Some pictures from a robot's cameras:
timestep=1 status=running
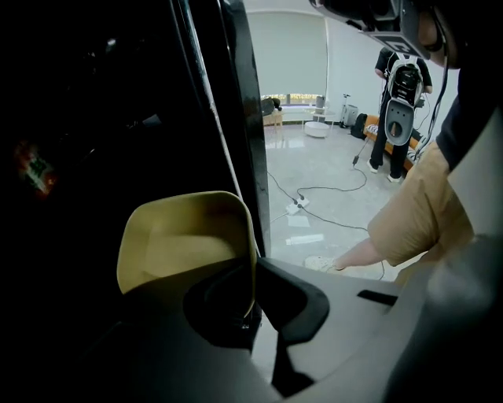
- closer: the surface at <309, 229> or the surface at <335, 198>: The surface at <309, 229>
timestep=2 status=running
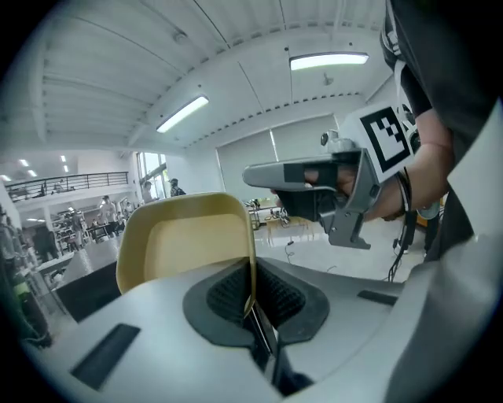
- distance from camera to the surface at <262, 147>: 355 cm
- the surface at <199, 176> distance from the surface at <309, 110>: 427 cm
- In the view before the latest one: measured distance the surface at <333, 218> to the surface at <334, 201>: 24 cm
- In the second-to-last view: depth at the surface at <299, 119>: 264 cm
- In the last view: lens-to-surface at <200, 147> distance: 387 cm
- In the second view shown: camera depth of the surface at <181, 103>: 183 cm
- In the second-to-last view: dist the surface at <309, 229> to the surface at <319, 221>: 13 cm
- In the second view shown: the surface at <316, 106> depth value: 264 cm
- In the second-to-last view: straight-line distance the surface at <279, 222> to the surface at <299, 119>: 294 cm
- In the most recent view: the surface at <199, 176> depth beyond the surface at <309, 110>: 147 cm
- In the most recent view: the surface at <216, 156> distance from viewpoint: 384 cm
